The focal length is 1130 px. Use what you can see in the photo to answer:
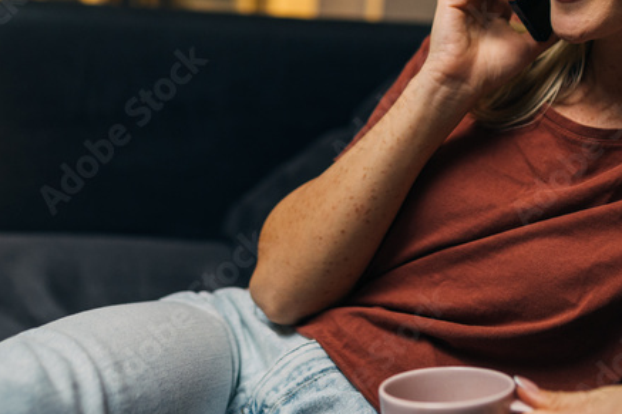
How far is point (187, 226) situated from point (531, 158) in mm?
850

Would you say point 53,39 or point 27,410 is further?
point 53,39

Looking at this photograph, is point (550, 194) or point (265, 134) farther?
point (265, 134)

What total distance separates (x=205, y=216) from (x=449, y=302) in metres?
0.85

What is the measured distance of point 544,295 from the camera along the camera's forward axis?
38.9 inches

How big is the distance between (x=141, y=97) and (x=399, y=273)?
803 millimetres

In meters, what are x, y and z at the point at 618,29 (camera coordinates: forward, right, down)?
(1.00, 0.27, -0.16)

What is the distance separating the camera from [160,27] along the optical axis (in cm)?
175

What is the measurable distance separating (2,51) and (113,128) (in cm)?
21

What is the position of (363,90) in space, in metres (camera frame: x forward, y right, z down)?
(1.82, 0.08, -0.19)

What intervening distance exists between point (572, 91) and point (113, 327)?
1.61 ft

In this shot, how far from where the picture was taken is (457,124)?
110 cm

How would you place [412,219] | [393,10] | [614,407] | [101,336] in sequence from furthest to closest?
[393,10] → [412,219] → [101,336] → [614,407]

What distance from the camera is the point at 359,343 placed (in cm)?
103

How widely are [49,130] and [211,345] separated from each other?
0.84 m

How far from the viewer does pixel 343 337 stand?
3.40ft

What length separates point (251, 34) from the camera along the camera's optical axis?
1769 mm

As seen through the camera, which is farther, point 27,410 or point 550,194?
point 550,194

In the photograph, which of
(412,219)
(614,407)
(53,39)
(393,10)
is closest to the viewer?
(614,407)

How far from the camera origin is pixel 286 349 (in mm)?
1061

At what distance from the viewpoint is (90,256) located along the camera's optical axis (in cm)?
160

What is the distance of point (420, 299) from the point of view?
1.03 m

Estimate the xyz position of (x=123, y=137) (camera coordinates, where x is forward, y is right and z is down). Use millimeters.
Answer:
(1761, -295, -109)
